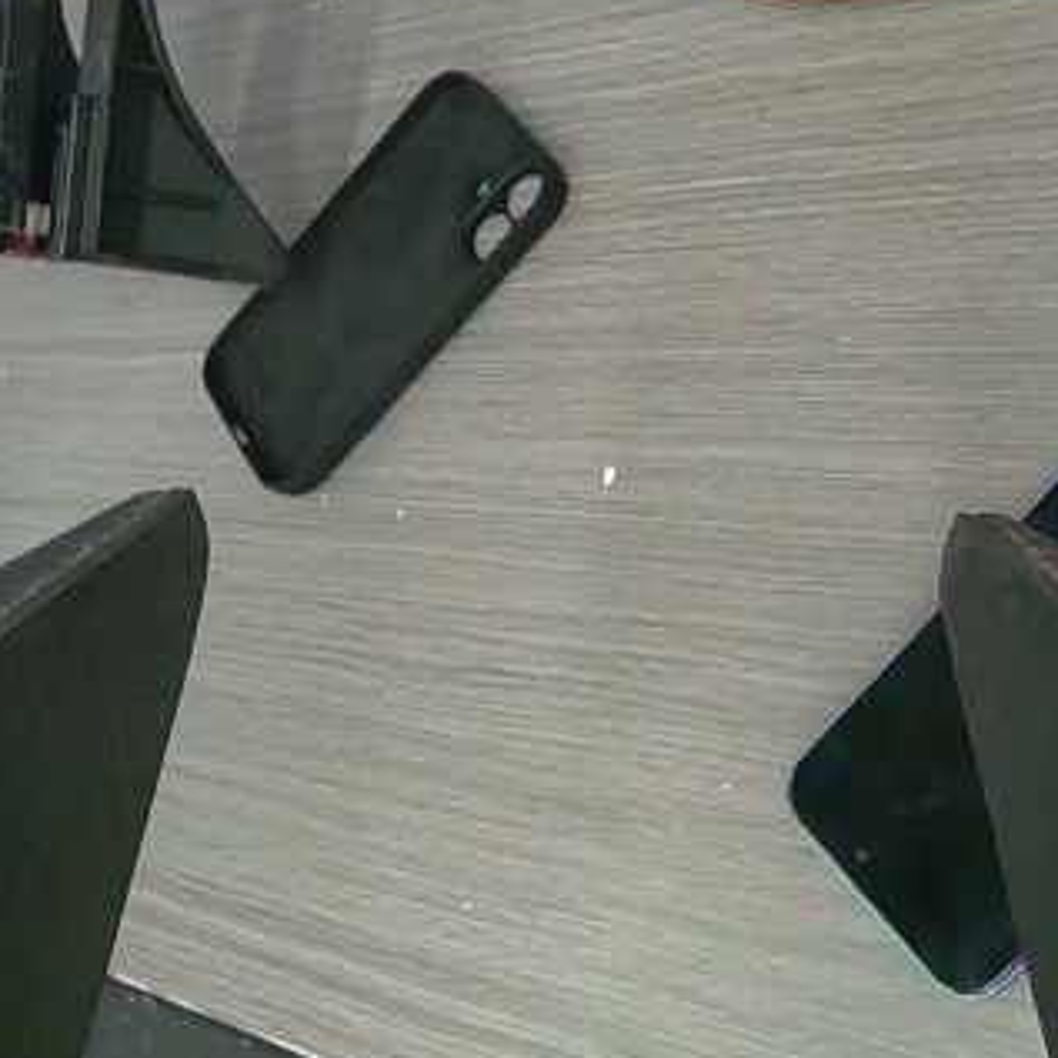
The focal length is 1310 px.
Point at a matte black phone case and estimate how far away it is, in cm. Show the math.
Position in the image: (328, 345)
Edge pixels: (240, 442), (518, 121)
Span in pixels = sqrt((518 - 240)^2 + (442 - 121)^2) = 425 px
Physical span ≈ 15.4 cm
Distance from the camera = focal length * physical span / span in pixels = 1310 * 15.4 / 425 = 47.5 cm
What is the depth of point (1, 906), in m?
0.10
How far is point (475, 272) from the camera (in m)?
0.43
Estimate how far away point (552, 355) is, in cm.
41.5
